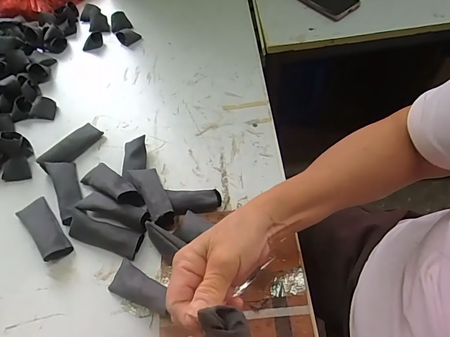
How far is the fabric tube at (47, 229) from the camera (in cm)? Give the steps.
Edges: (28, 204), (61, 258)
Actual size ≈ 8.8 cm
Apparent size = √((61 - 28)² + (258 - 204)²) = 63 px
Focal length ≈ 330 px
Distance from the camera = focal length × actual size / apparent size = 330 × 8.8 / 63 = 46.1 cm
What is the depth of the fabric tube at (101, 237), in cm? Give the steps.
Edges: (71, 222), (139, 248)
Actual size ≈ 9.8 cm
Apparent size = √((139 - 71)² + (248 - 222)²) = 73 px
Distance from the camera = focal length × actual size / apparent size = 330 × 9.8 / 73 = 44.3 cm
